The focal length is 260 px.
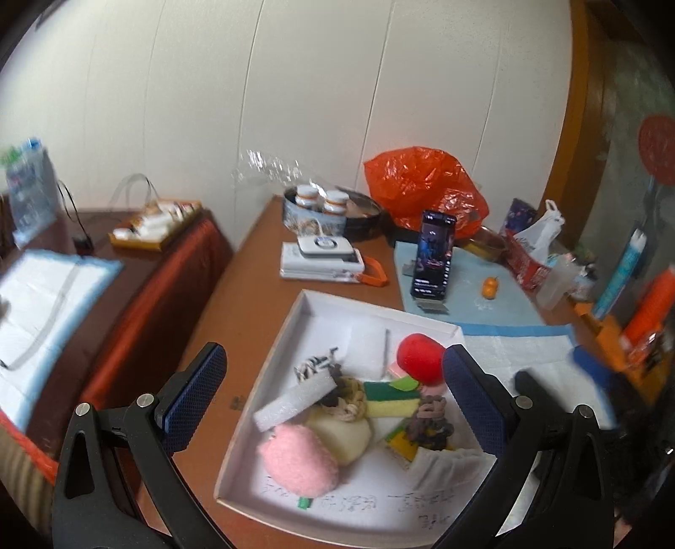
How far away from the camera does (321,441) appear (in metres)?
0.213

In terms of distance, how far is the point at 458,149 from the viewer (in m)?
0.720

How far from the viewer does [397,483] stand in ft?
0.656

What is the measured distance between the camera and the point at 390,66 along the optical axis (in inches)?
22.61

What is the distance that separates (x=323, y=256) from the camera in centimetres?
45.5

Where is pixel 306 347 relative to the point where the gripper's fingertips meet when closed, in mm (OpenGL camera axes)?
(-38, -62, -211)

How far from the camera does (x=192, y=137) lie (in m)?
0.674

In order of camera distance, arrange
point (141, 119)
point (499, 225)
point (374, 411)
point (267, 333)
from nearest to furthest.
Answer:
point (374, 411) → point (267, 333) → point (141, 119) → point (499, 225)

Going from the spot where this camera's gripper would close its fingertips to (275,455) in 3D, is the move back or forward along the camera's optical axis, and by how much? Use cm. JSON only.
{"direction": "forward", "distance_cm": 5.1}

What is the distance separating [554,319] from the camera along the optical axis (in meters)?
0.498

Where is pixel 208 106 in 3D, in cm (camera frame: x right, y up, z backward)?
(-39.8, 53.6, -62.2)

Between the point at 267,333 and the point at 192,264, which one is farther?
the point at 192,264

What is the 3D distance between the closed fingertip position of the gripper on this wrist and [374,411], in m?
0.161

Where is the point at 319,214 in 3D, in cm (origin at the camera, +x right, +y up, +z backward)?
(-3.2, 13.7, -56.8)

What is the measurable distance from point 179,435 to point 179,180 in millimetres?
935

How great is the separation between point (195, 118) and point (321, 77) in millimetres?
420

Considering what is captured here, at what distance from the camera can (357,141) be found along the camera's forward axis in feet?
2.356

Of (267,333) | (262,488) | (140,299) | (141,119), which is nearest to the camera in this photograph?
(262,488)

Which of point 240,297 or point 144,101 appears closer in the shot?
point 240,297

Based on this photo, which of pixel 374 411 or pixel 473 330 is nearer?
pixel 374 411

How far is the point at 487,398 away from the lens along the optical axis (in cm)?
6.9

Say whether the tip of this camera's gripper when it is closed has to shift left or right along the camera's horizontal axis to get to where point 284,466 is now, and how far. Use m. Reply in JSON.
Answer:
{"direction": "left", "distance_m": 0.042}

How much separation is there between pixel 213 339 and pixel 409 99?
801mm

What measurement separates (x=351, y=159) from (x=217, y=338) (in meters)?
0.654

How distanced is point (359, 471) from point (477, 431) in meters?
0.203

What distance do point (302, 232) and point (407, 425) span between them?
46.8 centimetres

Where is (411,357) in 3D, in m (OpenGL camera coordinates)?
(0.083, -0.088, -0.262)
